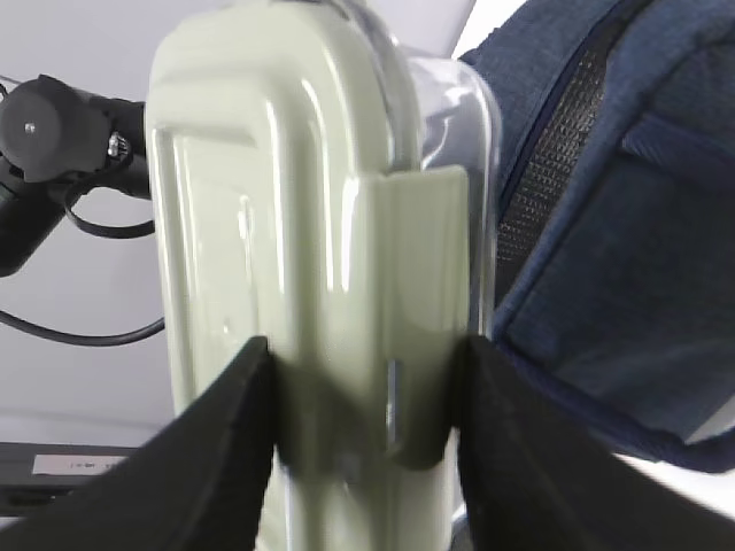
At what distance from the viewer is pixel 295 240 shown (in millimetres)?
96

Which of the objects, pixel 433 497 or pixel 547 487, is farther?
pixel 433 497

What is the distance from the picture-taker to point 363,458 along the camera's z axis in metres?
0.099

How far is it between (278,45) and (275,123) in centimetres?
1.5

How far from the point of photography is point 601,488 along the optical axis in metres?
0.067

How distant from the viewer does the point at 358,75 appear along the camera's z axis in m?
0.088

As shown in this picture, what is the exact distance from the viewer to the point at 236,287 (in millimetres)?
122

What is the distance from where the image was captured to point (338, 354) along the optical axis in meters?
0.097

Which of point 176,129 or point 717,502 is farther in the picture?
point 717,502

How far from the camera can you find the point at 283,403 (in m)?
0.107

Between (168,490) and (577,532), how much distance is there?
4.5cm

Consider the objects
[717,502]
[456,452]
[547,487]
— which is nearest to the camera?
[547,487]

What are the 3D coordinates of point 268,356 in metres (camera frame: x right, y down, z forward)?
(-0.019, 0.019, 0.105)

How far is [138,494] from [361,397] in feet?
0.129

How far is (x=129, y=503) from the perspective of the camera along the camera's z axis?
2.52 inches

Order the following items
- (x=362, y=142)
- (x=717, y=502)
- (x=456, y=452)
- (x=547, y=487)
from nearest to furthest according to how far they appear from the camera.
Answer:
1. (x=547, y=487)
2. (x=362, y=142)
3. (x=456, y=452)
4. (x=717, y=502)

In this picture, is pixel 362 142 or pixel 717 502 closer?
pixel 362 142

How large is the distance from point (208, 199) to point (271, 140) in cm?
3.7

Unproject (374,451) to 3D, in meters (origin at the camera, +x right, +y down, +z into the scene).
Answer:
(0.001, 0.034, 0.098)

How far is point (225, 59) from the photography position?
11.1 cm

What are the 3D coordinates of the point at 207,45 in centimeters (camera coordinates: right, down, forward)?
(-3.4, -4.4, 11.8)

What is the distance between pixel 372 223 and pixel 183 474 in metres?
0.044

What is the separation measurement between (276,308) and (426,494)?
0.045 metres
